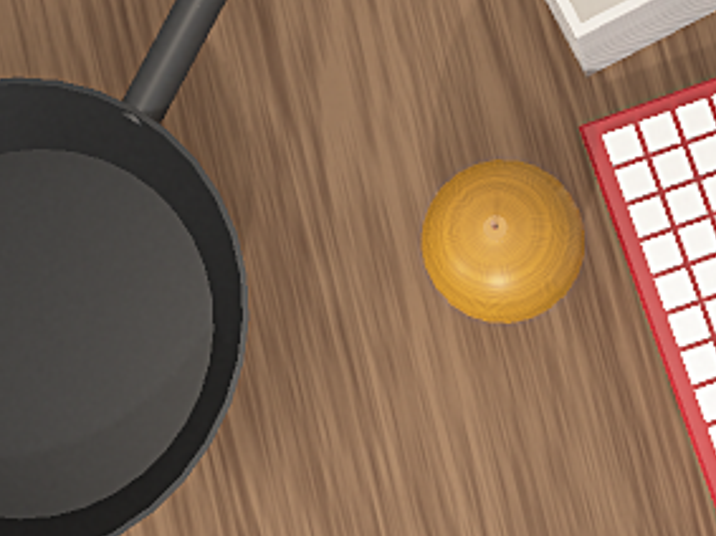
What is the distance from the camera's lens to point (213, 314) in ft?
3.513

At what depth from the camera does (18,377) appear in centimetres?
108.4

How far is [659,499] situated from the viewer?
1024 mm

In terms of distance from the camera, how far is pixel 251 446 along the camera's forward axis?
1.062 meters

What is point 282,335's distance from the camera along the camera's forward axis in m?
1.069

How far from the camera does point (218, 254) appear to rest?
1055mm
